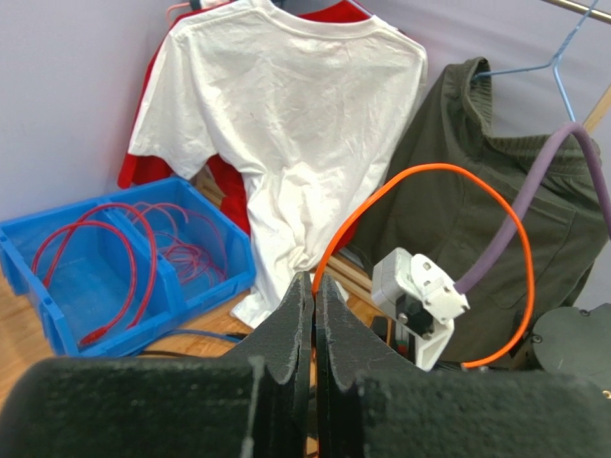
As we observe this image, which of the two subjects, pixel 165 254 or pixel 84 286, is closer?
pixel 84 286

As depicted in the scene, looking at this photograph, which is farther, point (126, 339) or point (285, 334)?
point (126, 339)

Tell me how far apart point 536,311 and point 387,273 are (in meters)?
0.32

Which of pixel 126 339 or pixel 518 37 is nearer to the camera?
pixel 126 339

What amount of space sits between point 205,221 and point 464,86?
0.48 metres

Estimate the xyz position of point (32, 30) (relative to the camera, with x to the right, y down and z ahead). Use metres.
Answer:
(-0.352, -0.257, 0.540)

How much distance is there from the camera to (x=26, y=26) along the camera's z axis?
1.749ft

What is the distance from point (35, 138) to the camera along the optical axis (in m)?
0.61

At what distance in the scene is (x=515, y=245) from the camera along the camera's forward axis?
20.15 inches

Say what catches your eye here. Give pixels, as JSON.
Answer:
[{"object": "orange cable", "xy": [439, 166]}]

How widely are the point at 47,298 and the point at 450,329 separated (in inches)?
19.09

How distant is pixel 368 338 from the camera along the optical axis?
0.09 meters

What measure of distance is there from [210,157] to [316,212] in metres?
0.23

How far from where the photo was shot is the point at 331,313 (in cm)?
10.2

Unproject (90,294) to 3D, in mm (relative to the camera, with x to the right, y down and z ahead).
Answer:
(-341, 105, 661)

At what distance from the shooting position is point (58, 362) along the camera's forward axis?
0.03 m

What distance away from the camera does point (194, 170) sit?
76.4 cm

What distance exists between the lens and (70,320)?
2.021 feet
